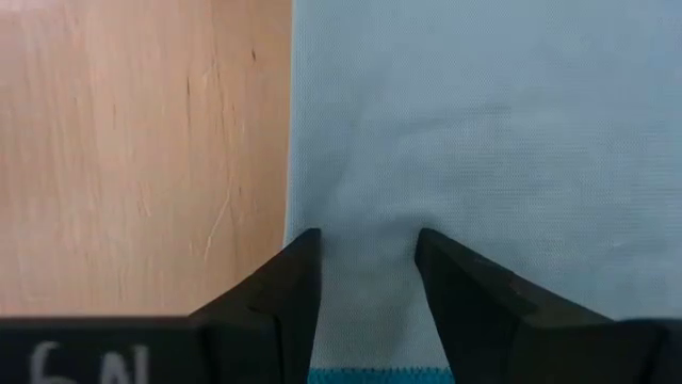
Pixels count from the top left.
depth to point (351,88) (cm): 10.7
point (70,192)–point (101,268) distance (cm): 2.8
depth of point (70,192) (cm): 11.8
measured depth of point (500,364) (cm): 6.6
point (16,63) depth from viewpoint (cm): 11.8
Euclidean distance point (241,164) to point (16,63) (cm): 8.7
